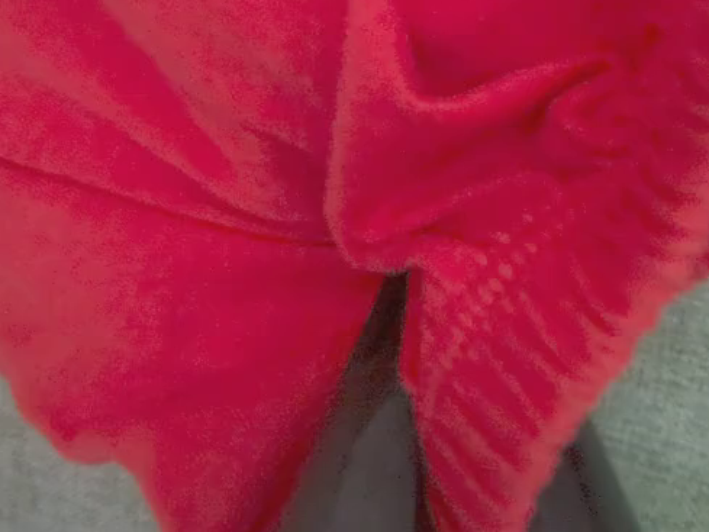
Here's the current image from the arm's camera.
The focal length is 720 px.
depth at the spot at pixel column 428, row 10 (cm): 8.5
camera range to the spot at pixel column 441, row 26 (cm): 8.5
the spot at pixel column 503, row 116 camera range (cm): 8.2
